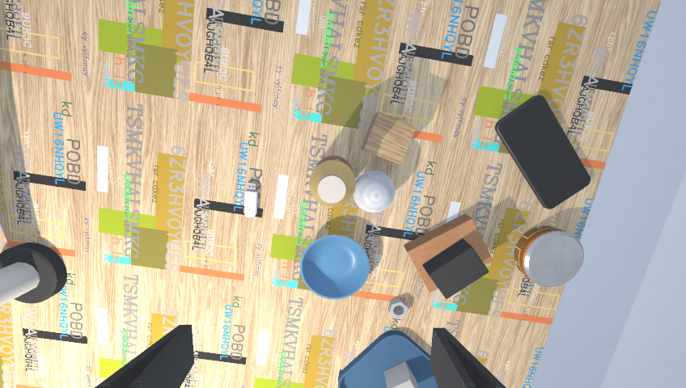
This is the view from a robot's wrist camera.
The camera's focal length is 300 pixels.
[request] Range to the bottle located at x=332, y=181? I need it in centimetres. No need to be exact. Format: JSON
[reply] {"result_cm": 32}
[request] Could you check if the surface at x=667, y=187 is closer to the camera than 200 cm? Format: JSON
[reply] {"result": true}
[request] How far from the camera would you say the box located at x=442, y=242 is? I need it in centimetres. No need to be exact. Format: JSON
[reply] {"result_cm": 43}
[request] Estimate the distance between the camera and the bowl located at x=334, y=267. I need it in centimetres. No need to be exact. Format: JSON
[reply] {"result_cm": 46}
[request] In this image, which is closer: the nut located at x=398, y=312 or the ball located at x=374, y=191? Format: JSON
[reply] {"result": "ball"}
